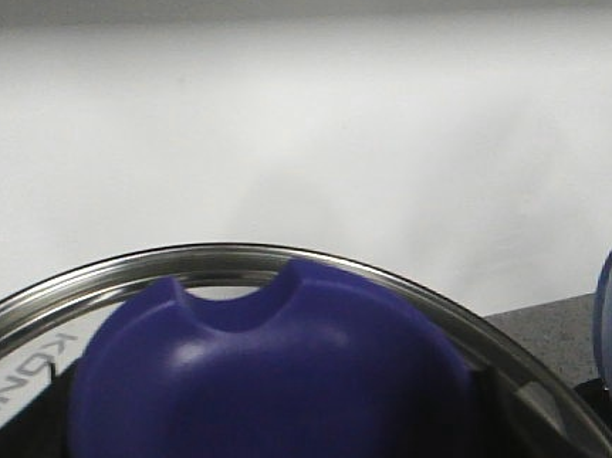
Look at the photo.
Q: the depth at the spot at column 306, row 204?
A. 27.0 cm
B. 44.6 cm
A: B
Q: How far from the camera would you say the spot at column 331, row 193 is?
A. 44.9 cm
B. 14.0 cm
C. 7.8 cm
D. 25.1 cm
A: A
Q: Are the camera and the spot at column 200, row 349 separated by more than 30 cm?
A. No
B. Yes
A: A
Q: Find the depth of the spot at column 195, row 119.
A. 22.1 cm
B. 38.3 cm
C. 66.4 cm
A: B
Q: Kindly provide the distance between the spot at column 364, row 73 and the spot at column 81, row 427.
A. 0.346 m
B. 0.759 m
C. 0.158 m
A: A
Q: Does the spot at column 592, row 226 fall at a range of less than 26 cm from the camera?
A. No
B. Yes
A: A
